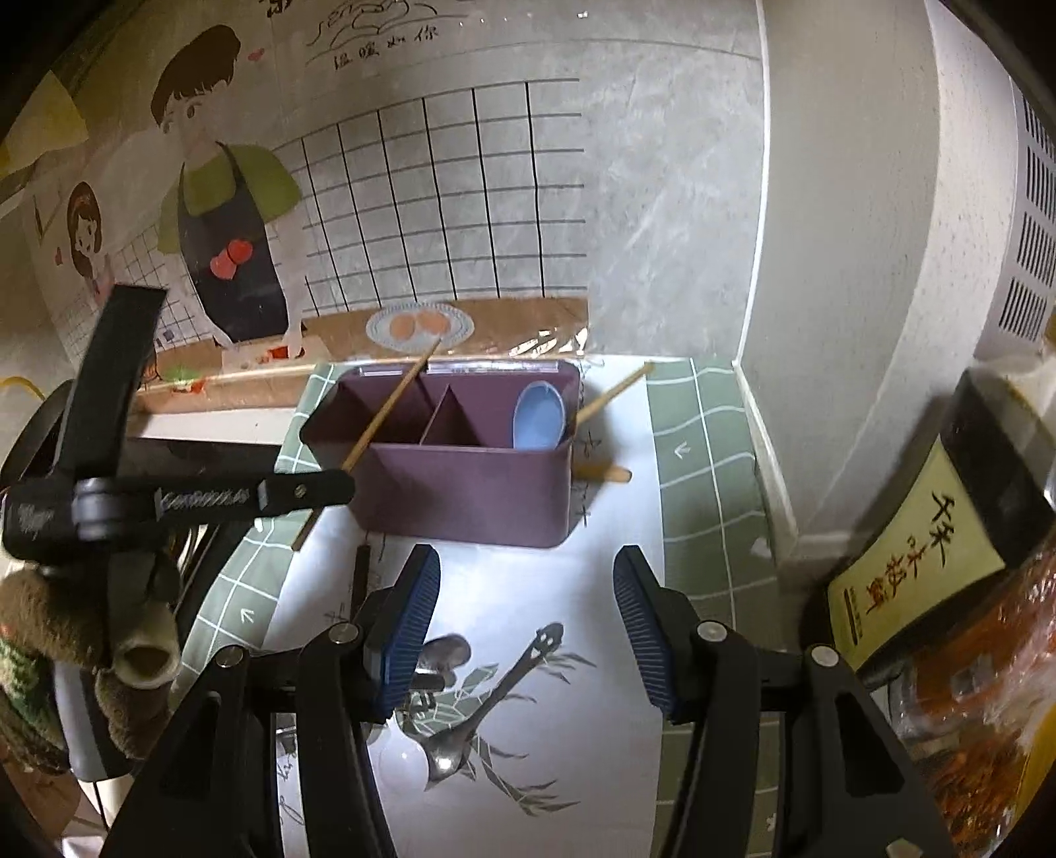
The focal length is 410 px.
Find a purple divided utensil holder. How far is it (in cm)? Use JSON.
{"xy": [462, 489], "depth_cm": 26.7}
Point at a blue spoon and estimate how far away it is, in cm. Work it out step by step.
Pixel: (538, 416)
Endpoints: (539, 381), (539, 450)
Size in the image = 450 - 381 = 69 px
True size ~ 4.2 cm
Depth = focal length * true size / size in the image = 410 * 4.2 / 69 = 25.0 cm
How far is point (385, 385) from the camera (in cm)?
31.2
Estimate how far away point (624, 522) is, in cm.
31.5
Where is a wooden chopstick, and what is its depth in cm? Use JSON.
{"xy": [382, 415], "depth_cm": 26.1}
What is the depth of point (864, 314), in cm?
14.2
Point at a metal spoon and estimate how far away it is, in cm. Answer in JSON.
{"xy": [489, 700], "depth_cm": 23.1}
